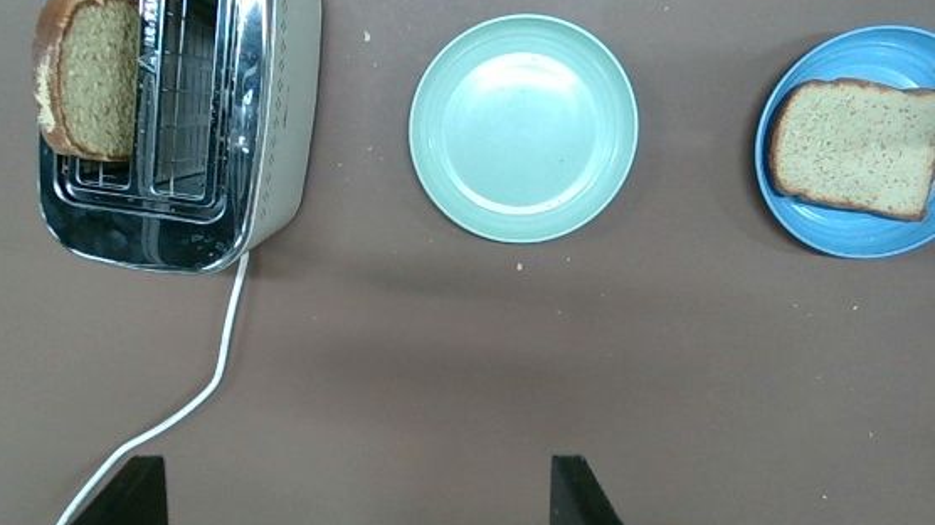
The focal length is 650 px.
[request] Would cropping away the left half of this picture keep the toaster at (212, 177) in view?
[reply] No
[request] If you had to nudge the bread slice at (88, 31) into the gripper's reach, which direction, right or left, in the camera frame would you nudge it?
[reply] Right
[request] If a grasp were aimed at the exact centre of this view, on which side of the gripper would the bread slice at (88, 31) be, left or right?
[reply] Left
